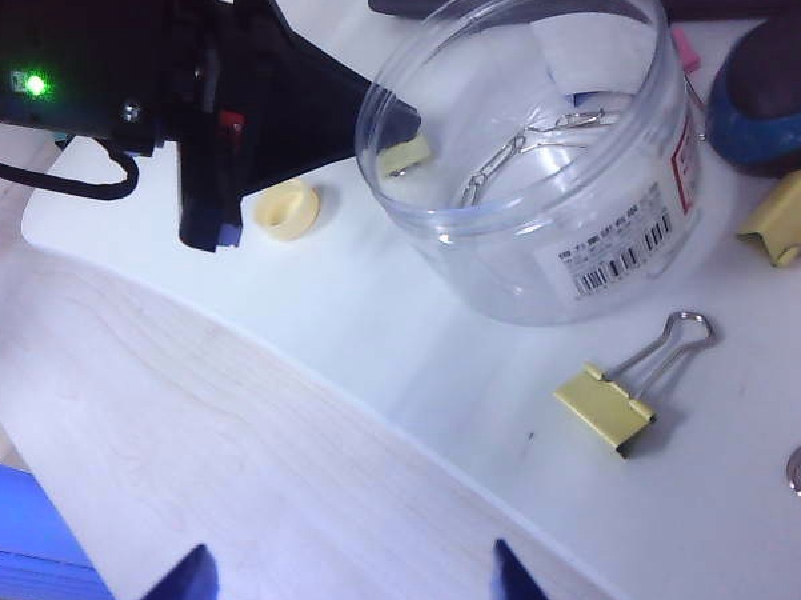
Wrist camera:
(1) Would pulling the pale-yellow binder clip near <609, 408> toward the mouse near <769, 115> mean dragging it to the right in the image?
Solution: yes
(2) Treating the image as a 2D array with row 0 at the bottom, is the pale-yellow binder clip near <609, 408> in a higher-numbered row than the mouse near <769, 115>?
Solution: no
(3) If the pale-yellow binder clip near <609, 408> were turned to face the mouse near <769, 115>, would it be facing to the right or left in the photo?
Solution: right
